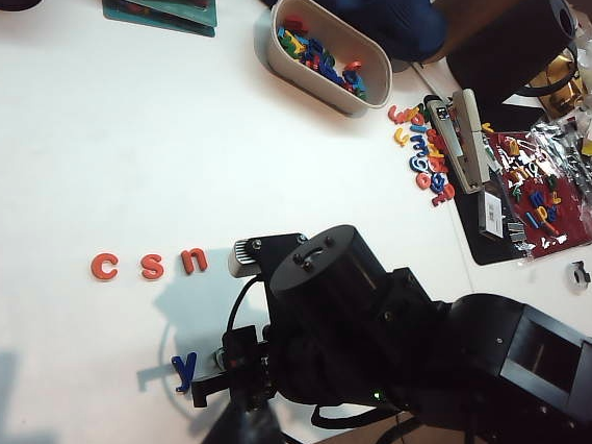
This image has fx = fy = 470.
The picture puts the spot at <219, 278> at a depth of 49 cm.
The picture puts the spot at <307, 326> at a depth of 26 cm.
The picture puts the spot at <283, 173> at a depth of 58 cm.
The picture puts the spot at <151, 335> at a depth of 44 cm.
